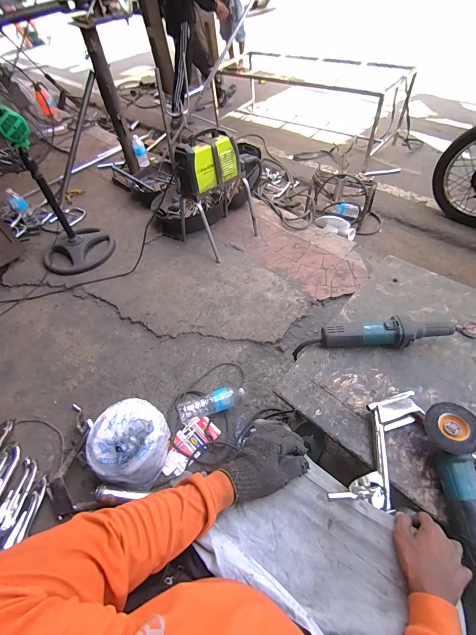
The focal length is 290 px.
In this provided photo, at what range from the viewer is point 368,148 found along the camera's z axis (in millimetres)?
2072

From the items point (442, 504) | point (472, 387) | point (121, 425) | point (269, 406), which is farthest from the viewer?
point (269, 406)

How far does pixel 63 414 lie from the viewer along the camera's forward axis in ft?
3.809

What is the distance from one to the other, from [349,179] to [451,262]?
2.523 ft

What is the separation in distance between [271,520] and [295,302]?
100.7 cm

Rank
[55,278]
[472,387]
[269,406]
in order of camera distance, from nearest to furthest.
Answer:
[472,387], [269,406], [55,278]

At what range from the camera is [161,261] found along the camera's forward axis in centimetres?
164.9

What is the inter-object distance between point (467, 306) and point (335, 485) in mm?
682

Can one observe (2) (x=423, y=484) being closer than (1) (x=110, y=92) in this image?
Yes

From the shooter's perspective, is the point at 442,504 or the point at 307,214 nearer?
the point at 442,504

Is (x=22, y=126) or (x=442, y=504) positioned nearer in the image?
(x=442, y=504)

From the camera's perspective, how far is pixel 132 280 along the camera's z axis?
1.568 meters

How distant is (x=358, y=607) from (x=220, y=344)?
97.9 centimetres

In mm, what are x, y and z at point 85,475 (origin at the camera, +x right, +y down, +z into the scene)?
(-544, 562, 1032)

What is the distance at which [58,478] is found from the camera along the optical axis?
0.969m

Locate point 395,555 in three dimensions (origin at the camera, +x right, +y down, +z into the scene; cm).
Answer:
(25.0, 37.8, 46.1)

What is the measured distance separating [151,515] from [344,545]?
317 millimetres

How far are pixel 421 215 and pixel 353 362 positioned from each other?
63.09 inches

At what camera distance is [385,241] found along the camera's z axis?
1806mm

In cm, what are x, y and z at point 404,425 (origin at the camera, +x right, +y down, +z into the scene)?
(39.3, 25.4, 68.2)

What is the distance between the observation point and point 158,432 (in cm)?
93.0

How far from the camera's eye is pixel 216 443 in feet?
3.430

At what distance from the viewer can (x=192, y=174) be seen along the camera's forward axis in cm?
130.2
